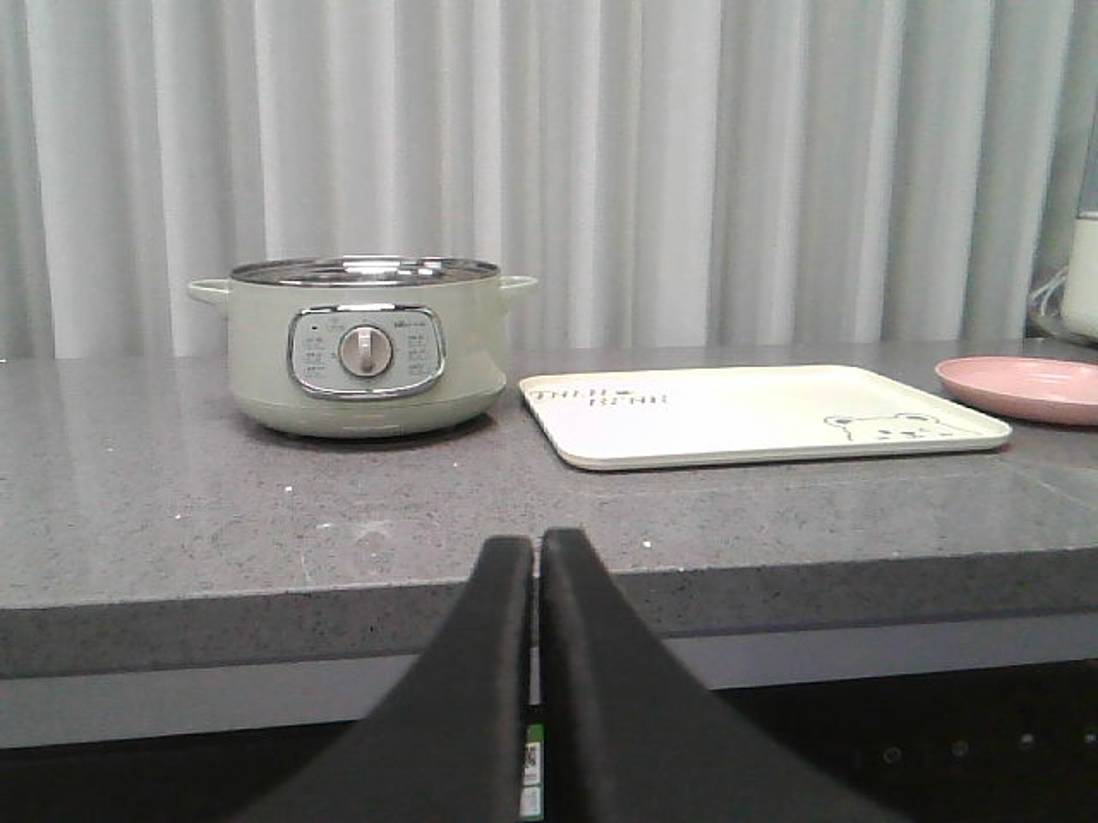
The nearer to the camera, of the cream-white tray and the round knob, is the round knob.
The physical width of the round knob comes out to 1.5 in.
